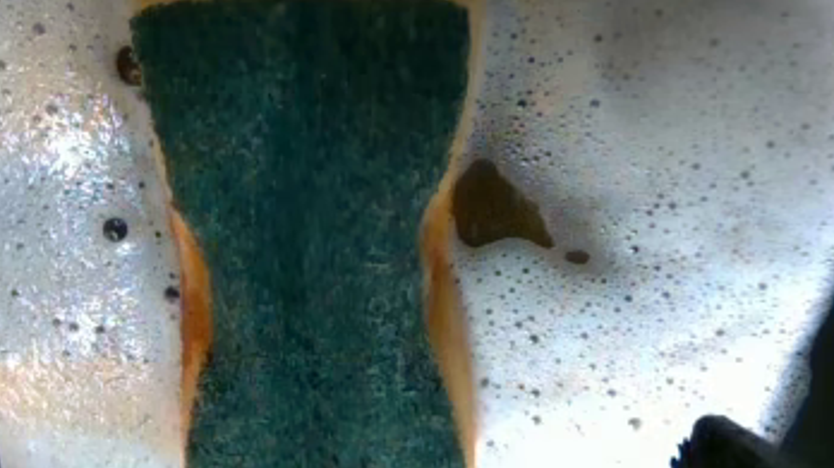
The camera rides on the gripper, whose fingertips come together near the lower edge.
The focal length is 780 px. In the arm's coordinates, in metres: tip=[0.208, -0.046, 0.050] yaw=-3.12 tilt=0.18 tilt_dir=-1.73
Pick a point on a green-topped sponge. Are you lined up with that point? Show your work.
Green-topped sponge: pixel (312, 250)
Spot straight below the gripper: (326, 333)
Gap right in the picture ≈ -0.002 m
Gap up in the picture ≈ 0.015 m
Picture right, in the arm's axes = (cos(yaw), sin(yaw)) = (cos(-3.12), sin(-3.12)) = (-1.000, -0.022)
Picture up, in the arm's axes = (-sin(yaw), cos(yaw)) = (0.022, -1.000)
Move = gap right × picture right + gap up × picture up = -0.002 × (-1.000, -0.022) + 0.015 × (0.022, -1.000) = (0.002, -0.015) m
Goal = tip + move = (0.208, -0.046) + (0.002, -0.015) = (0.210, -0.061) m
Distance to move = √(0.002² + (-0.015)²) = 0.015 m
Lined up (within 0.02 m)? 0.015 < 0.02, so yes
